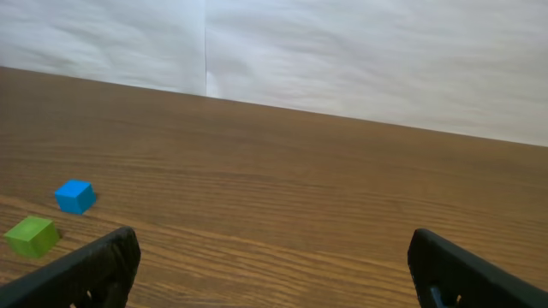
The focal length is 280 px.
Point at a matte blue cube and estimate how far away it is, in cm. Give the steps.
Location: (74, 195)
Endpoints: (61, 209), (90, 184)
Span in the image = √((90 − 61)² + (209 − 184)²) = 38 px
True span ≈ 4.2 cm
Depth = focal length × true span ÷ span in the image = 280 × 4.2 ÷ 38 = 30.9 cm
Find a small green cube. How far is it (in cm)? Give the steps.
Location: (32, 236)
Endpoints: (21, 221), (45, 252)
Span in the image = √((45 − 21)² + (252 − 221)²) = 39 px
True span ≈ 3.9 cm
Depth = focal length × true span ÷ span in the image = 280 × 3.9 ÷ 39 = 28.0 cm
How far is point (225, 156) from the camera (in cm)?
45.2
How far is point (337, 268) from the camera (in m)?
0.29
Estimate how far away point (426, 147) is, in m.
0.54
